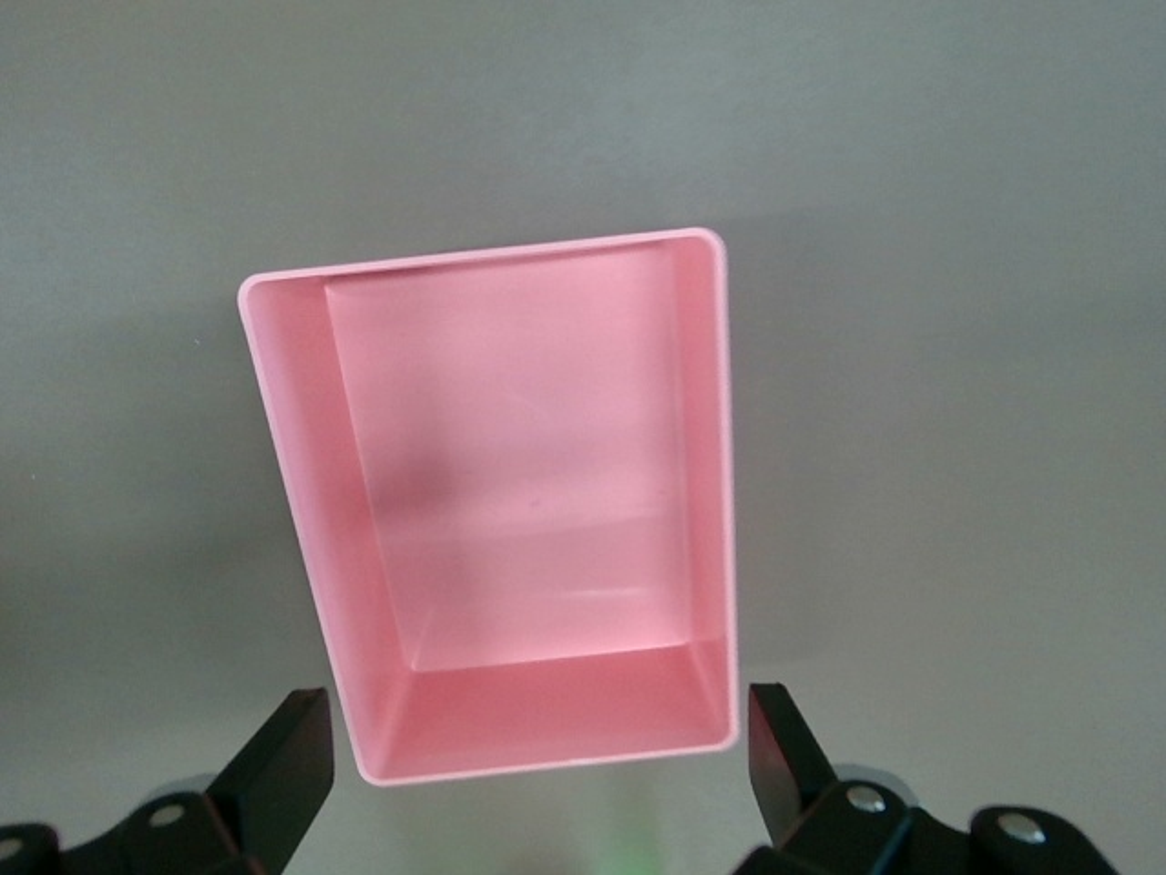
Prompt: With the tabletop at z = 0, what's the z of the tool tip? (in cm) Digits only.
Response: 31.5

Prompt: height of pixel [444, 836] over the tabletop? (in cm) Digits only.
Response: 0.0

